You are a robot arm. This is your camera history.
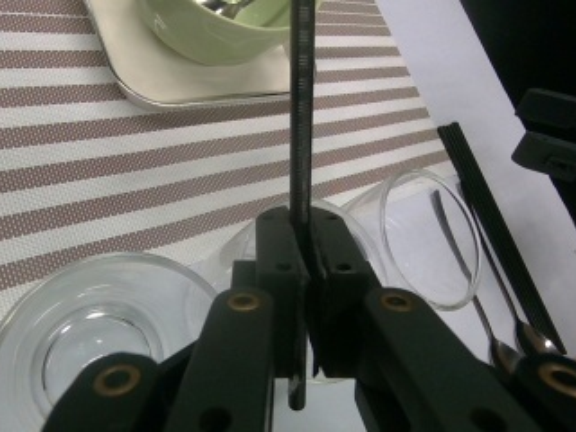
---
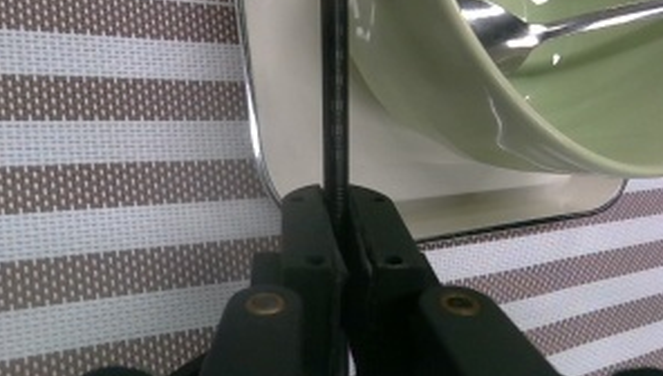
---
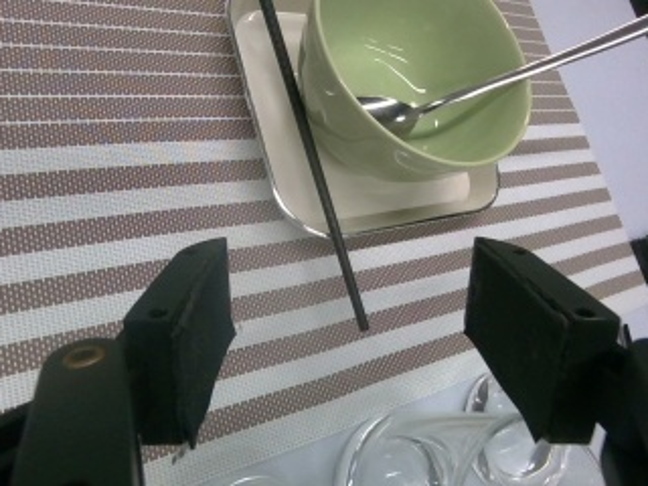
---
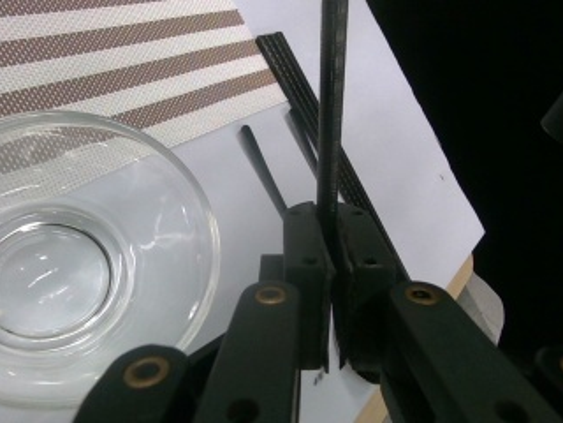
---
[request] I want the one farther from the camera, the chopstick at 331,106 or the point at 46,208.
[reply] Depth comparison of the chopstick at 331,106 and the point at 46,208: the farther is the point at 46,208.
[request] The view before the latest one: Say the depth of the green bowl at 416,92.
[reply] The scene depth at the green bowl at 416,92 is 271 millimeters.
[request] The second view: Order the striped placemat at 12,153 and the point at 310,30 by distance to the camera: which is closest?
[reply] Between the striped placemat at 12,153 and the point at 310,30, the one more in the foreground is the striped placemat at 12,153.
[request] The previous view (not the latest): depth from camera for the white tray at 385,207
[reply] Measured from the camera, the white tray at 385,207 is 250 millimeters away.
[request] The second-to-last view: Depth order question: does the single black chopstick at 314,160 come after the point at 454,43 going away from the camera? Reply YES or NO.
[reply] NO
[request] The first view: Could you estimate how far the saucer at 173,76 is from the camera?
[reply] Seen from the camera, the saucer at 173,76 lies at a depth of 244 millimeters.
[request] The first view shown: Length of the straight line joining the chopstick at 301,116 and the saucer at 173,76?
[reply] The distance separating the chopstick at 301,116 and the saucer at 173,76 is roughly 181 millimeters.
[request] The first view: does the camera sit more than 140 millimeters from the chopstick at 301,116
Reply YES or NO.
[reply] NO
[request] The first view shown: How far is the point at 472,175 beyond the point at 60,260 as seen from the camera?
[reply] Taking the point at 60,260 as the reference, the point at 472,175 is farther away by 207 millimeters.
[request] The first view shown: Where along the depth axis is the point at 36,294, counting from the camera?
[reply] Along the camera's viewing axis, the point at 36,294 is 106 millimeters out.
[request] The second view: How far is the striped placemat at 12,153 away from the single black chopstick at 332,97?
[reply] The distance separating the striped placemat at 12,153 and the single black chopstick at 332,97 is roughly 78 millimeters.
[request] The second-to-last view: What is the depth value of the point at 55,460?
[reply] Looking through the camera, the point at 55,460 is about 49 millimeters away.
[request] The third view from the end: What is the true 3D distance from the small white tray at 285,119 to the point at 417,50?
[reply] The small white tray at 285,119 and the point at 417,50 sit about 50 millimeters from each other.
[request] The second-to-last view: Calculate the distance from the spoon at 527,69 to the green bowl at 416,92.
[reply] The distance from the spoon at 527,69 to the green bowl at 416,92 is 64 millimeters.
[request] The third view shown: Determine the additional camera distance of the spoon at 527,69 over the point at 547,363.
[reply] The range offset of the spoon at 527,69 beyond the point at 547,363 is 153 millimeters.
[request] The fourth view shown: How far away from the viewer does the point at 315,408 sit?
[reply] From where the picture was taken, the point at 315,408 is about 224 millimeters away.
